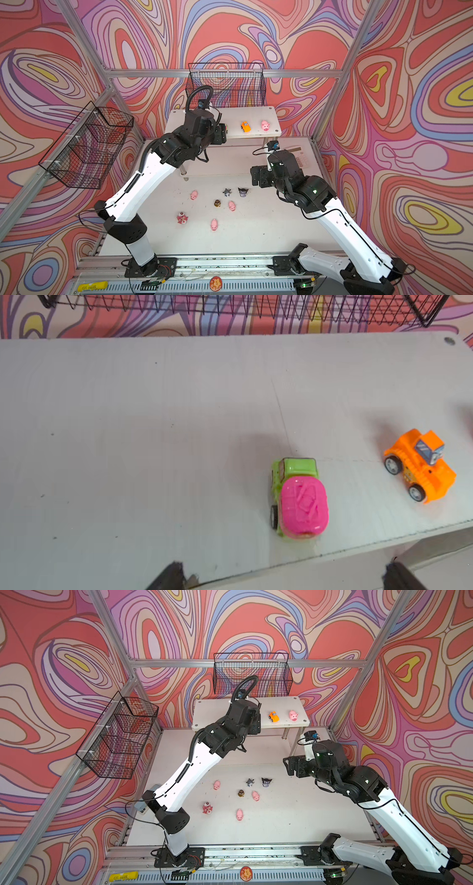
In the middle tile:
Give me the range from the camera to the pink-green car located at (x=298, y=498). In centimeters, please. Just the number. 14.6
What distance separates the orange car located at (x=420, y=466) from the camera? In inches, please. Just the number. 6.7
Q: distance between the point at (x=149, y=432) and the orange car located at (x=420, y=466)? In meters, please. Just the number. 0.185
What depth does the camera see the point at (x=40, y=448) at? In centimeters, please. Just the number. 20.2
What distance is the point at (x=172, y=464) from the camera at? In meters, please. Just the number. 0.196
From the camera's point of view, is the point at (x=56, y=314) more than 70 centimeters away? No.
